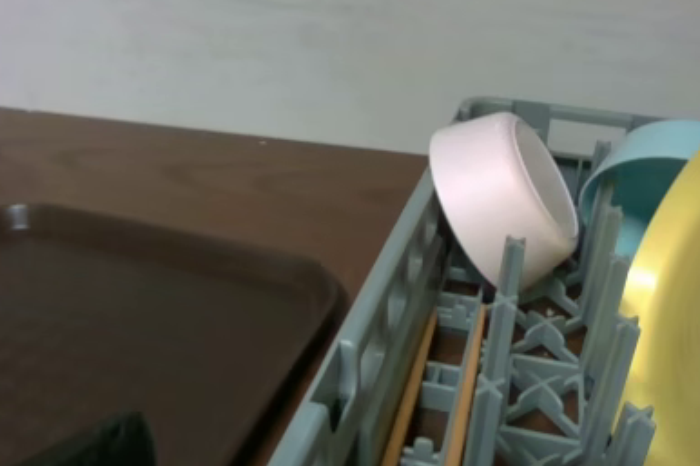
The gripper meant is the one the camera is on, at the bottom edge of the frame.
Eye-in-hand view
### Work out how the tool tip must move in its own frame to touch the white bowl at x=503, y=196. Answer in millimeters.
right 40, down 48, forward 252

